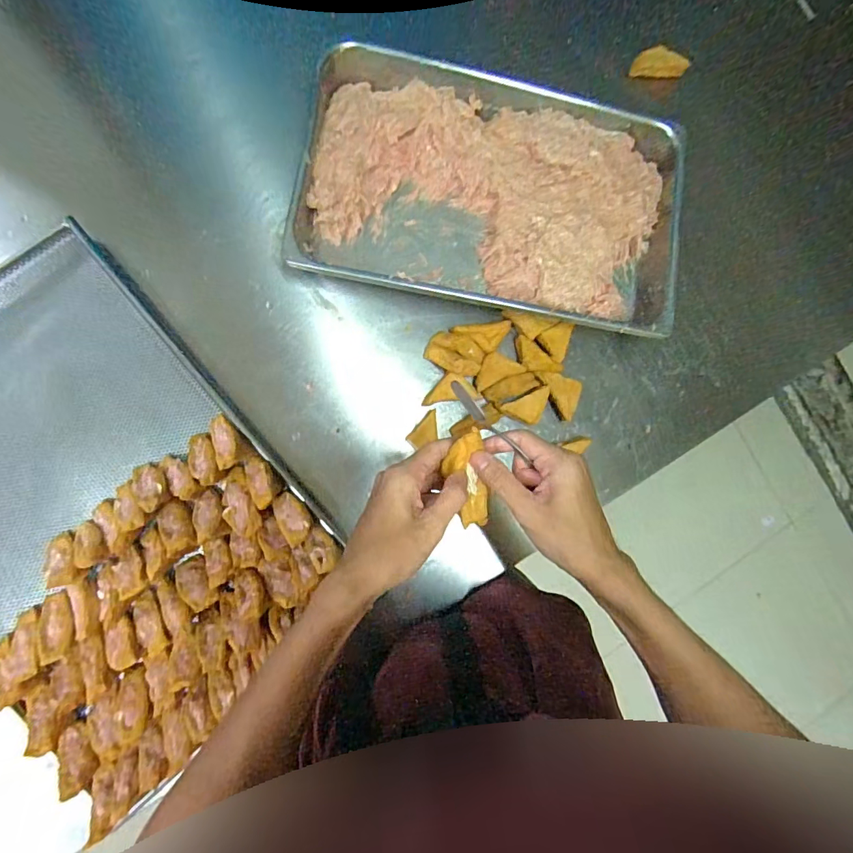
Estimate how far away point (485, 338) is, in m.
0.617
